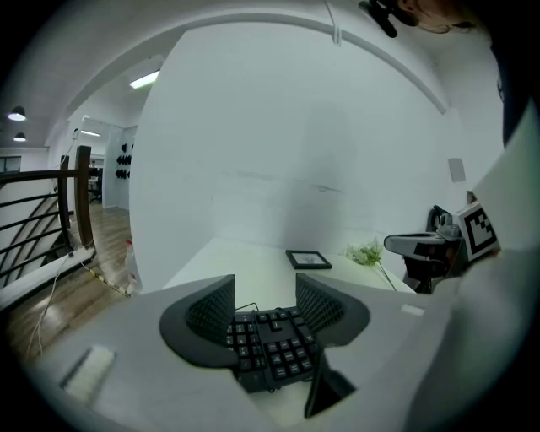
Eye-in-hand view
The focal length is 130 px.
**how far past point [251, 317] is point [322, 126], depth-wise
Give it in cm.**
26.7 cm

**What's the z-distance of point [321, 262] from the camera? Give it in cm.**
43.8 cm

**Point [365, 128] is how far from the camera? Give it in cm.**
44.2 cm

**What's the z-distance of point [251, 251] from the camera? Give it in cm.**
46.4 cm

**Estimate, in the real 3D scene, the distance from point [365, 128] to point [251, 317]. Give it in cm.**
79.8 cm

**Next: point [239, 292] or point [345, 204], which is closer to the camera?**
point [239, 292]

